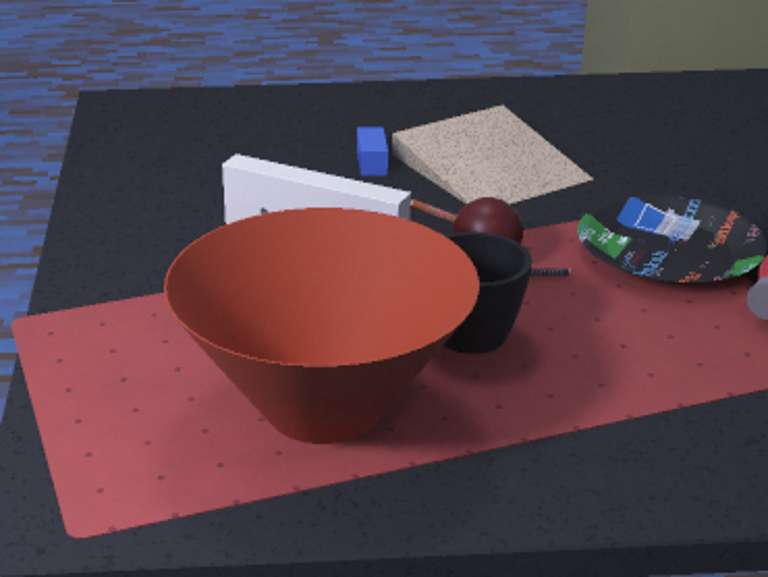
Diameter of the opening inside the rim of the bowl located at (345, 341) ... 201 millimetres
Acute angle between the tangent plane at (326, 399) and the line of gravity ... 31°
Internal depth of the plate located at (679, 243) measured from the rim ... 12 millimetres
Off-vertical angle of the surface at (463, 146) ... 81°
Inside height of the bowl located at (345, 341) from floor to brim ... 102 millimetres
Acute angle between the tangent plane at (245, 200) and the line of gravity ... 0°
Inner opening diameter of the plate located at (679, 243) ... 142 millimetres
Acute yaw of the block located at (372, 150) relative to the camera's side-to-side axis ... 85°
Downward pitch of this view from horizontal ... 30°
